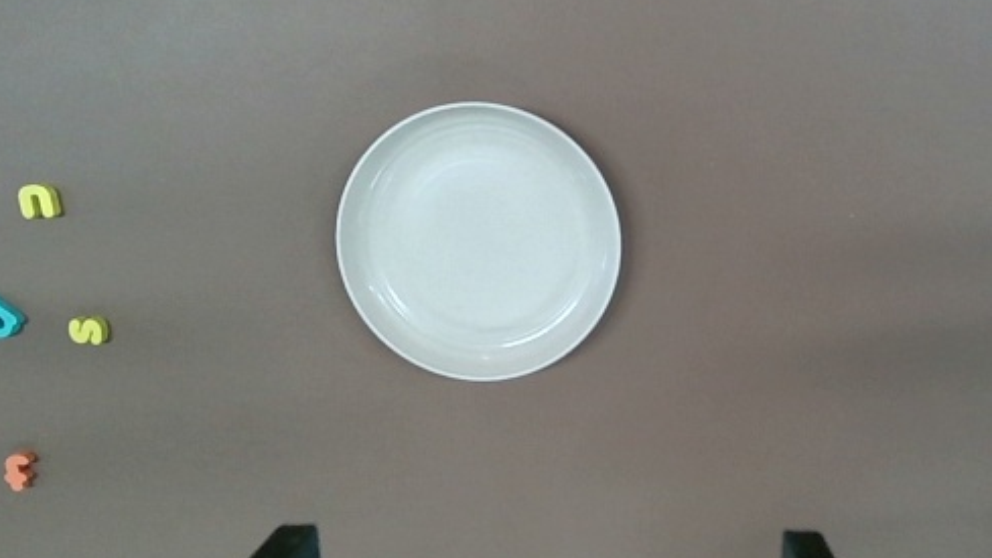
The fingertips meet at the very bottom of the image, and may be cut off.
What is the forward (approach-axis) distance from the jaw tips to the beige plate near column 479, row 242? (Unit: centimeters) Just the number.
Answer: 40.8
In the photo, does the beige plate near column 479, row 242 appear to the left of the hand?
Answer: yes
